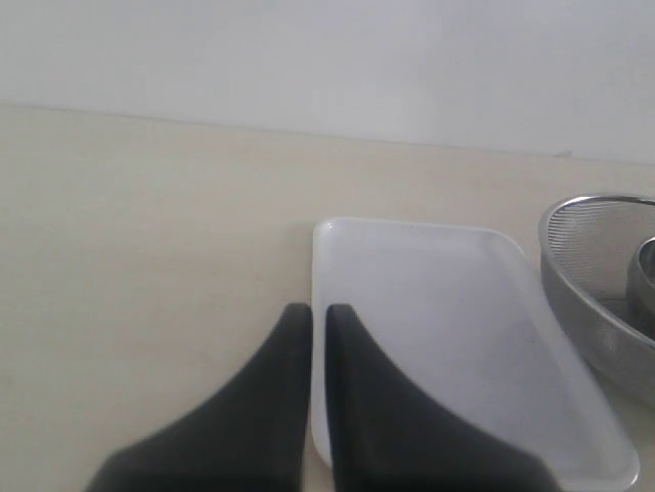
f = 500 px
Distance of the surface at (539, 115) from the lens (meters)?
0.639 meters

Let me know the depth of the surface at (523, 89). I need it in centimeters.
61.8 centimeters

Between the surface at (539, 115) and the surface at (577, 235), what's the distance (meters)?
0.274 meters

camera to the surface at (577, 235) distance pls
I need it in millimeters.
416 millimeters

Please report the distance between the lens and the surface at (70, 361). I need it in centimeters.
31.9 centimeters

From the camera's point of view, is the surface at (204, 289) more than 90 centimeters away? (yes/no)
No

